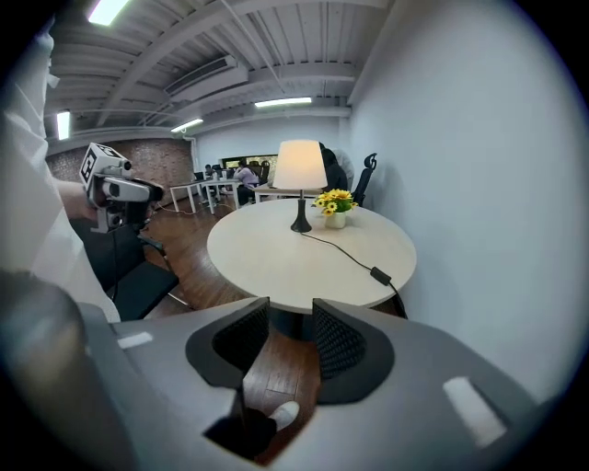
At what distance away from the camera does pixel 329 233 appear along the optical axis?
0.49 meters

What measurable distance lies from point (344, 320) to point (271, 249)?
347mm

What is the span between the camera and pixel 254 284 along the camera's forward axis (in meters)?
0.28

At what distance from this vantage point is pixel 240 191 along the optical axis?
2773 millimetres

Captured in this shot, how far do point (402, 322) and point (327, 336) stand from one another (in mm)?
52

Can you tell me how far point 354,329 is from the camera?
0.202ft

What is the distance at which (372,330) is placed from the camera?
5.7cm

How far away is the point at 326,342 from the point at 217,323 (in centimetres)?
7.5

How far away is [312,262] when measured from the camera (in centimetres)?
35.3

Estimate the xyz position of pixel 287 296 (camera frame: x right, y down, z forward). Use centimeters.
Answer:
(-1.3, 12.5, 25.3)

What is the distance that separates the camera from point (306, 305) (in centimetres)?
23.5

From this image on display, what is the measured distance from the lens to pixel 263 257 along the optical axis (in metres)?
0.37

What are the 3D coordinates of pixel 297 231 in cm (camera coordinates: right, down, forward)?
(1.2, -0.2, 50.2)

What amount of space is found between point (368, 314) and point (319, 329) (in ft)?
0.14

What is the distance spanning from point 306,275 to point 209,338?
0.900ft

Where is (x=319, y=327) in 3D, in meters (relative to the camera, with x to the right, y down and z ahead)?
(0.020, 0.074, 0.094)

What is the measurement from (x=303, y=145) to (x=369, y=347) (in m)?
0.55

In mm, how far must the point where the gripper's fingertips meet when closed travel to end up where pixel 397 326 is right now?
80

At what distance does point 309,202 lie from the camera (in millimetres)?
826
